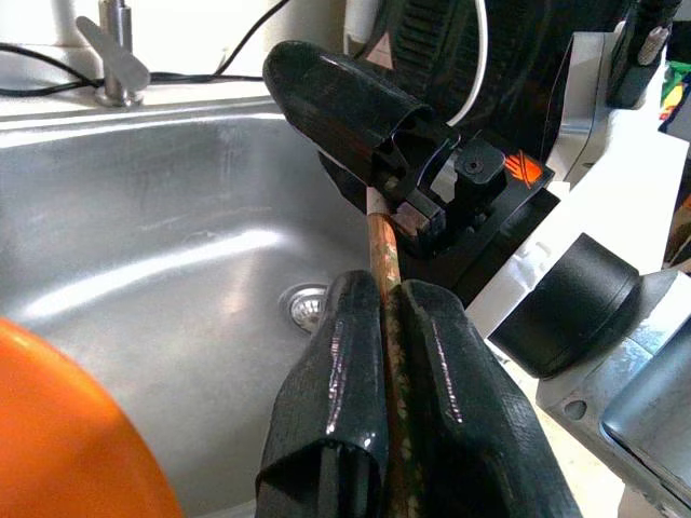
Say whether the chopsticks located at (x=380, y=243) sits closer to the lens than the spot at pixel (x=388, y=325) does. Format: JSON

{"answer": false}

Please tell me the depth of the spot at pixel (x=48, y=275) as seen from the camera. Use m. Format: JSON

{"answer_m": 0.423}

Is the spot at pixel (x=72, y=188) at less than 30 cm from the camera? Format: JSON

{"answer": false}

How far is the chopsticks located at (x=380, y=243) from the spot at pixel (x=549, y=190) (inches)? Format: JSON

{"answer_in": 2.1}

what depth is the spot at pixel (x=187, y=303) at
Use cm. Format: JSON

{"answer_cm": 50.1}

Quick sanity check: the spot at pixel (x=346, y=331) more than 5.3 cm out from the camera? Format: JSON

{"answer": true}

